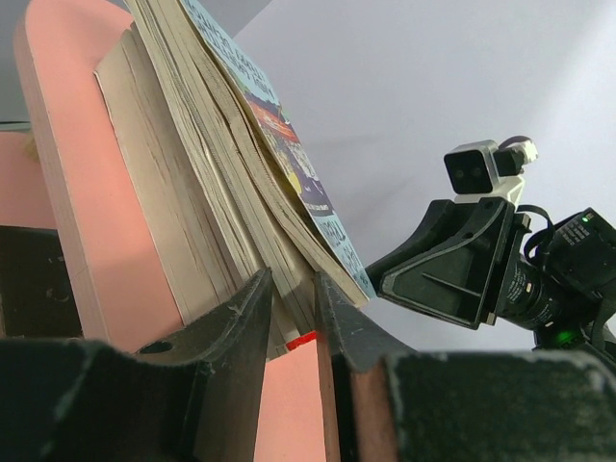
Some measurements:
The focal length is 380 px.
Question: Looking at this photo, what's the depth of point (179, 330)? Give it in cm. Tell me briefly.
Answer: That's 8.5 centimetres.

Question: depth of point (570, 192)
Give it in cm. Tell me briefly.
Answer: About 61.8 centimetres from the camera.

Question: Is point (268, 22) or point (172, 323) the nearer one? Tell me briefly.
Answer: point (172, 323)

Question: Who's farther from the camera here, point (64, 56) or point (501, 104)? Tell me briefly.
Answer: Probably point (501, 104).

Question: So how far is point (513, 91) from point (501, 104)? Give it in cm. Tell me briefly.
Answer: Just about 2.4 centimetres.

